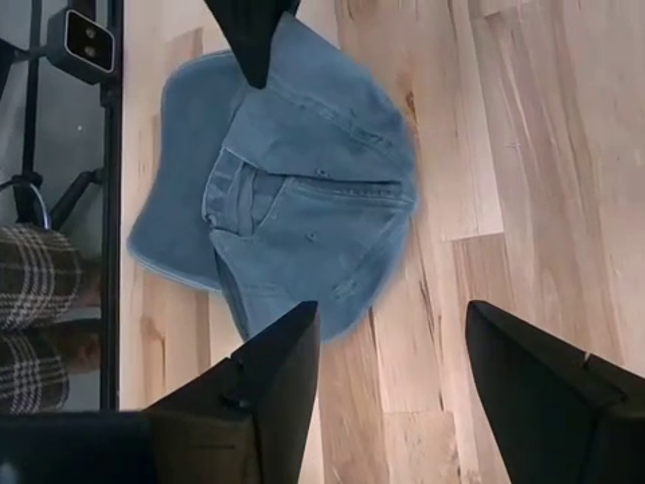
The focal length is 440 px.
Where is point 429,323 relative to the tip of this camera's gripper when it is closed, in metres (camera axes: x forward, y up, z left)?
(0.154, -0.031, -0.046)

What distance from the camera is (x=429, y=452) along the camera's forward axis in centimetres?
25.0

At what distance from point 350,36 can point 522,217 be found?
0.597 feet

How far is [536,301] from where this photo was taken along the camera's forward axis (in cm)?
23.6

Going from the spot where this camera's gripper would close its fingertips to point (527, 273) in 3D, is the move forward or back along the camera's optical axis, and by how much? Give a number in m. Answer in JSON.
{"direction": "forward", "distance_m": 0.133}

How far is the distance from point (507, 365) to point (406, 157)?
204mm

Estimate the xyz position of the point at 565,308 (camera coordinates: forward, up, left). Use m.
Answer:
(0.229, -0.037, -0.134)

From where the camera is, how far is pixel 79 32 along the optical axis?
0.39 m

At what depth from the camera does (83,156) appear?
174.7cm

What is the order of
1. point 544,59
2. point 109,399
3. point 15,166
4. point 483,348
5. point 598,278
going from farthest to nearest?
point 15,166
point 109,399
point 544,59
point 598,278
point 483,348

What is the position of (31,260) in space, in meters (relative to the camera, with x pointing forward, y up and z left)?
(1.027, -0.041, 0.650)

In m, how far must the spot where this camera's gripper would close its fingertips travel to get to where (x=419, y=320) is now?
0.17

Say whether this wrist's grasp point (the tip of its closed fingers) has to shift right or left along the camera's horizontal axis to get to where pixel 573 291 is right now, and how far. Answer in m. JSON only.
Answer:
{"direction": "right", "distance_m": 0.119}

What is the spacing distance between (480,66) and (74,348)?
121.1 cm

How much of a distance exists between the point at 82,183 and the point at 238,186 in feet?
5.12

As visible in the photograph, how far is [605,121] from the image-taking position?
0.23 meters

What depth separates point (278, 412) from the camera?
69mm

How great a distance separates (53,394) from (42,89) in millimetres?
1447

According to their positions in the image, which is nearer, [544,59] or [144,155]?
[544,59]

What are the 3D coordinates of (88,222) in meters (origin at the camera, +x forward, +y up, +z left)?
(1.671, 0.072, 0.858)

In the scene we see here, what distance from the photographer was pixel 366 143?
283 millimetres

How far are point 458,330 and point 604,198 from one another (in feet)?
0.36

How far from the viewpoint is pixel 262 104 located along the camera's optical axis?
0.30m

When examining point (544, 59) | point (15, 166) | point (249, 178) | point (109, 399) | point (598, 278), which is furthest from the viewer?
point (15, 166)

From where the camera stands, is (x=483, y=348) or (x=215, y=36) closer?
(x=483, y=348)

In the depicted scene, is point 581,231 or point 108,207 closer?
point 581,231

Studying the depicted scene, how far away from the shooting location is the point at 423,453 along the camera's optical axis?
25.1cm
